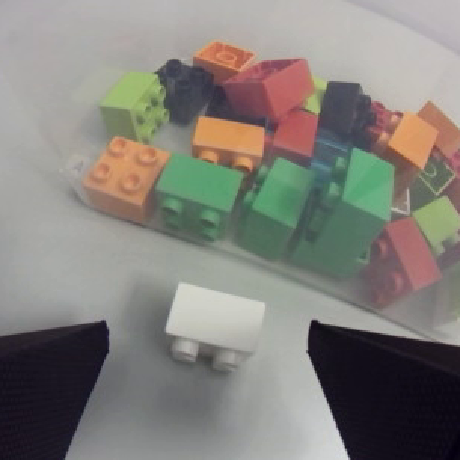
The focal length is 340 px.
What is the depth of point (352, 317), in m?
0.151
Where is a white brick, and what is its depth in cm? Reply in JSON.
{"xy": [214, 320], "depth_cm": 11.4}
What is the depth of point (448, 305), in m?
0.114
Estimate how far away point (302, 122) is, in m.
0.072
